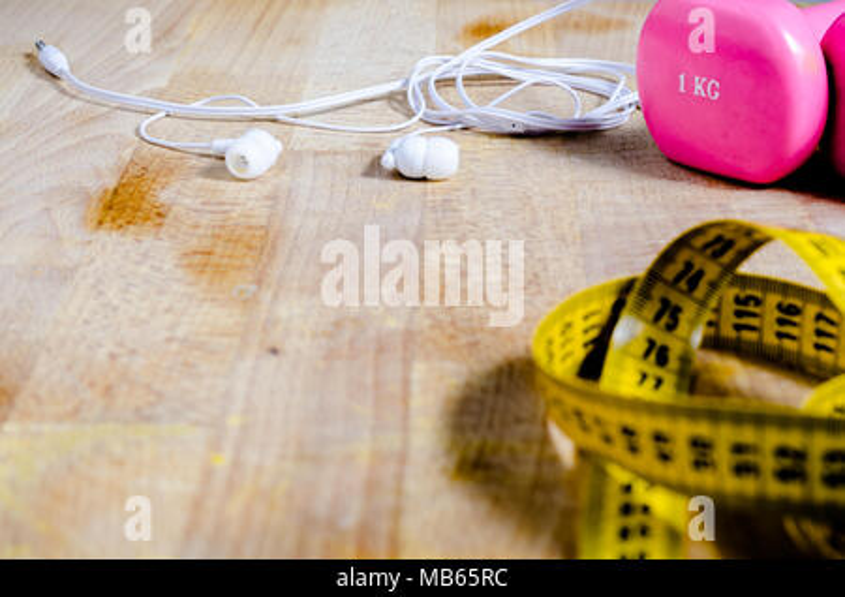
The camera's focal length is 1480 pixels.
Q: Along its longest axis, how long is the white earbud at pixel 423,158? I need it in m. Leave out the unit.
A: 0.022
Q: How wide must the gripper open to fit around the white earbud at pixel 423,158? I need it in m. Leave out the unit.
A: 0.012
